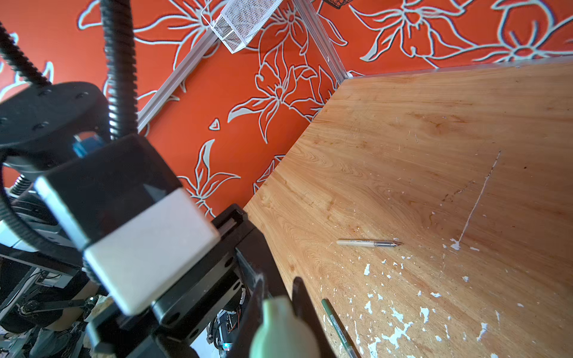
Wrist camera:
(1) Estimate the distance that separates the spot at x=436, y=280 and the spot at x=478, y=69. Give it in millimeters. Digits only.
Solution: 444
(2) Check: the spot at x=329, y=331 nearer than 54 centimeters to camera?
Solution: yes
